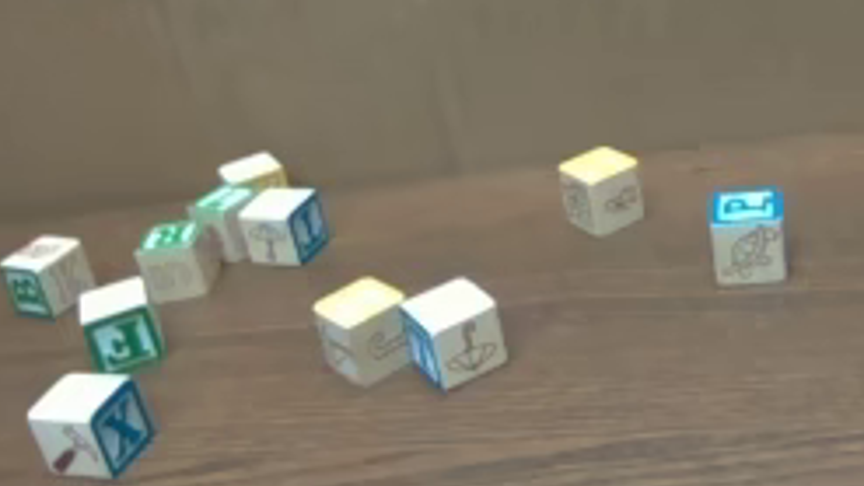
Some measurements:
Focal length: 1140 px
Question: If a scanner read the photo column by column starting from the left, which would it reach first: the whitish cube at (456, 347) or the small letter cube at (746, 208)?
Answer: the whitish cube

Question: Turn the photo upside down with a half-turn. Is the whitish cube at (456, 347) then to the left or right of the small letter cube at (746, 208)?
Answer: right

